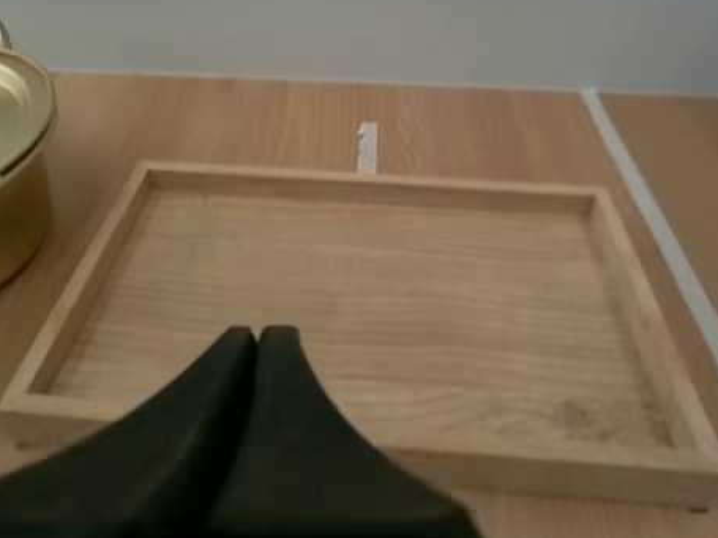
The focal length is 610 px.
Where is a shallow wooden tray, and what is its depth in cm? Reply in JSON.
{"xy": [365, 183], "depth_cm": 33.6}
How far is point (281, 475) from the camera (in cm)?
6.1
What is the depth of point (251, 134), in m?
0.416
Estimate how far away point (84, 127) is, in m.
0.425
